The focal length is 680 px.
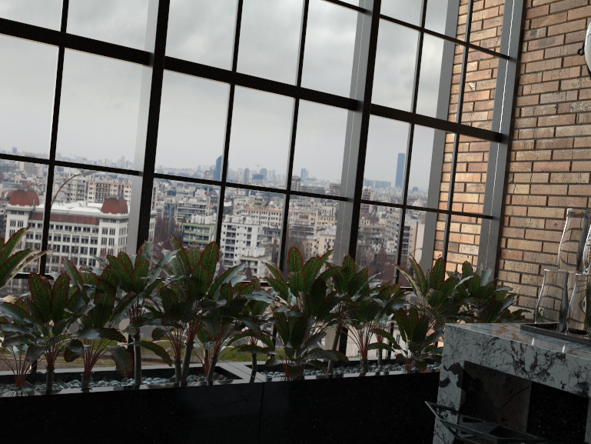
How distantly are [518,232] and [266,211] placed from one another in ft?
5.83

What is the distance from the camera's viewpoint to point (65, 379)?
2872mm

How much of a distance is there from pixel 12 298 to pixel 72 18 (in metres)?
1.25

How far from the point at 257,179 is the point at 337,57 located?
33.6 inches

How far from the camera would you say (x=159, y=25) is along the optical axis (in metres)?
3.19

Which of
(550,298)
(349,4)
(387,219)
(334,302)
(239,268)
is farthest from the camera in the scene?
(387,219)

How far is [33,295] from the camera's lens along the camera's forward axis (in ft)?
8.39

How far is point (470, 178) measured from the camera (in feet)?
14.6

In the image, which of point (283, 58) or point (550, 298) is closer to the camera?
point (550, 298)

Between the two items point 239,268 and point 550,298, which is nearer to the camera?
point 550,298

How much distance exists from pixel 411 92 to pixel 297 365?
1.92m

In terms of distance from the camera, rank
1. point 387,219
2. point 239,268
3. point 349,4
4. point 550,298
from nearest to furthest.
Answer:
1. point 550,298
2. point 239,268
3. point 349,4
4. point 387,219

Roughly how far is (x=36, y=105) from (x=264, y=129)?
44.5 inches

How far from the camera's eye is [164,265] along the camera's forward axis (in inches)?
117

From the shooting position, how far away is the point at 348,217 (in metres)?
3.88

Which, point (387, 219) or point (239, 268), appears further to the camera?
point (387, 219)

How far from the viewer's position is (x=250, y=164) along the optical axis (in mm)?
3576

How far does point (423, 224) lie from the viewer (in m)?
4.24

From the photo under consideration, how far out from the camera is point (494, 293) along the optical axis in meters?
3.84

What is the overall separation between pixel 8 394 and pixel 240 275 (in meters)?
1.10

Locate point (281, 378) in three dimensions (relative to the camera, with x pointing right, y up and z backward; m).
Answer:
(-0.06, -0.72, -3.10)

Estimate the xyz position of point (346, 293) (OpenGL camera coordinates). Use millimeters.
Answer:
(258, -364, -3450)

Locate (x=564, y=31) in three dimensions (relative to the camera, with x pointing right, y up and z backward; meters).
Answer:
(1.68, 1.19, -4.23)
